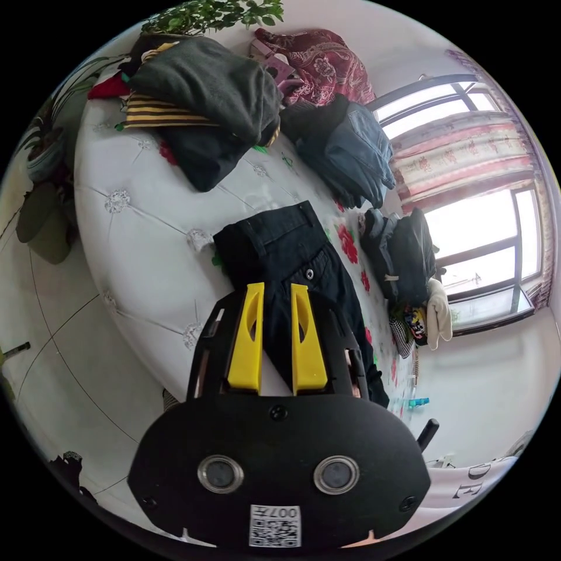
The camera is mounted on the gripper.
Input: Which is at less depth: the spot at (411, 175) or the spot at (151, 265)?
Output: The spot at (151, 265).
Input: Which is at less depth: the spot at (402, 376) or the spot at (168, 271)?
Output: The spot at (168, 271).
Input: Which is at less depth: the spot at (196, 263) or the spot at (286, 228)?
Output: The spot at (196, 263).
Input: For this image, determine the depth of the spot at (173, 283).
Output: 0.156 metres.
